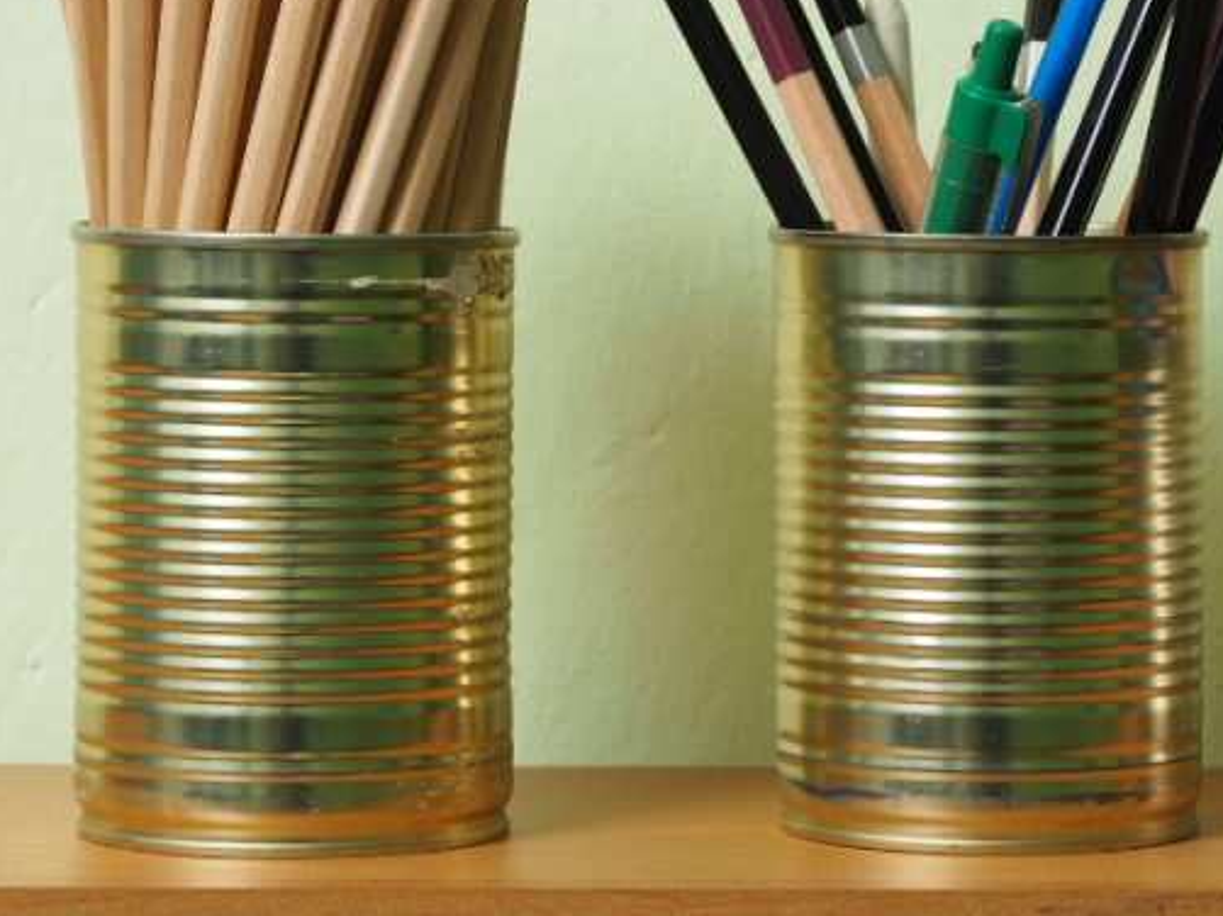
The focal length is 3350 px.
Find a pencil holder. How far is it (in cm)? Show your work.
Pixel: (293, 539)
Opposite edges: (288, 237), (293, 851)
Span in the image = sqrt((293 - 288)^2 + (851 - 237)^2) = 614 px
Real span: about 10.8 cm
Distance from the camera = focal length * real span / span in the image = 3350 * 10.8 / 614 = 58.9 cm
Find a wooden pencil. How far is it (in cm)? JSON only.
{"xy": [298, 37], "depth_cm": 58.4}
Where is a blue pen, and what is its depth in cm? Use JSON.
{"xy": [1085, 6], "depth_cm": 60.8}
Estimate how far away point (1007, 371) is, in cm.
58.7
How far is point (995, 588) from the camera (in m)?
0.59
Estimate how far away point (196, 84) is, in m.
0.59
